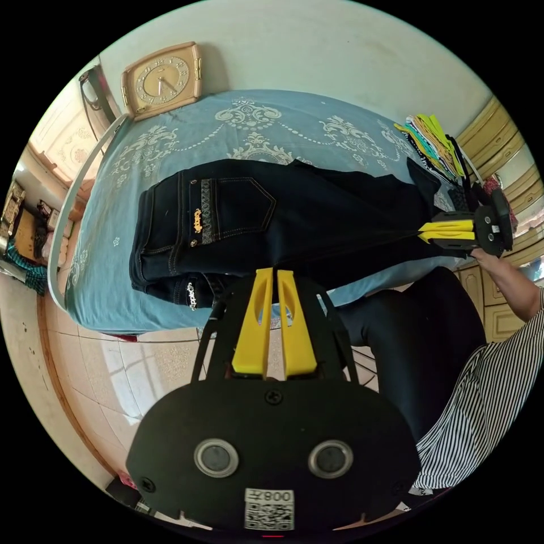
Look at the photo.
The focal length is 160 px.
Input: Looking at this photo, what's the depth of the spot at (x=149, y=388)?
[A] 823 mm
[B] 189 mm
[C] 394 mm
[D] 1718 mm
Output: A
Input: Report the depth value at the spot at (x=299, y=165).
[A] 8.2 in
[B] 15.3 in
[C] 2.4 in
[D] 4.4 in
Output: B
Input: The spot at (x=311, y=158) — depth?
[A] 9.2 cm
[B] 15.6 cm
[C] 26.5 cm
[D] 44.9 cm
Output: D
